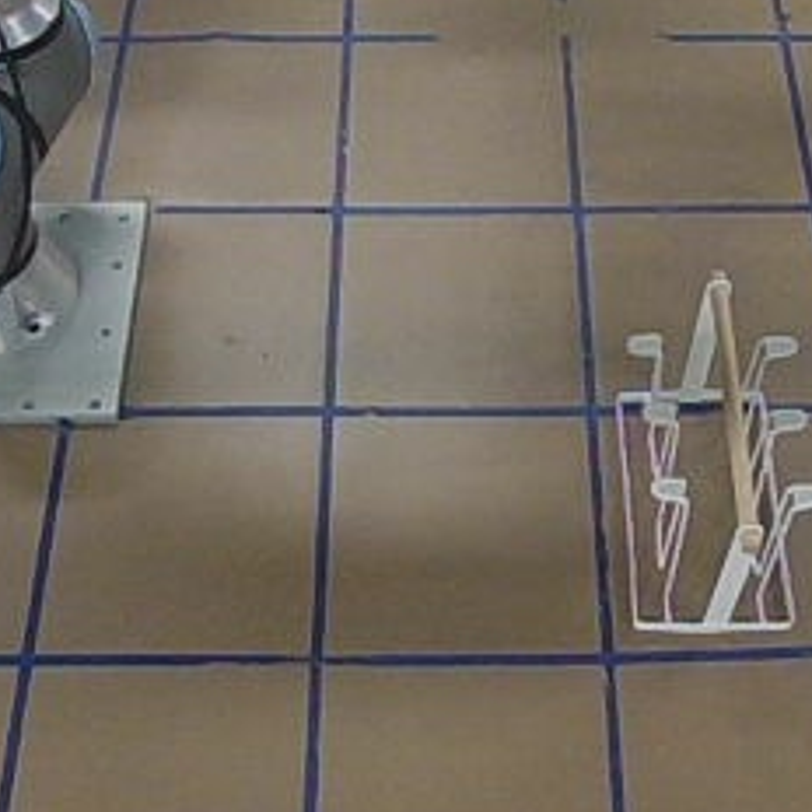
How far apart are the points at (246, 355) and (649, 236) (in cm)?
41.0
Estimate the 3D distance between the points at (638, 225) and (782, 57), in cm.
28.8
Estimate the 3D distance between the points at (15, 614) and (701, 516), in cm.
58.9
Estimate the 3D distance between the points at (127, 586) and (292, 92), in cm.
58.8
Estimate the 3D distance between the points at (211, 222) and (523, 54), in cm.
39.4
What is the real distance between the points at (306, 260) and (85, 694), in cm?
47.1
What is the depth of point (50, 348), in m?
1.195
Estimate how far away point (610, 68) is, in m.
1.397
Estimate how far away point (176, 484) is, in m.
1.146
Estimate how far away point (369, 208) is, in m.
1.301
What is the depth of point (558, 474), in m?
1.147
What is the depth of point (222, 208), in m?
1.300
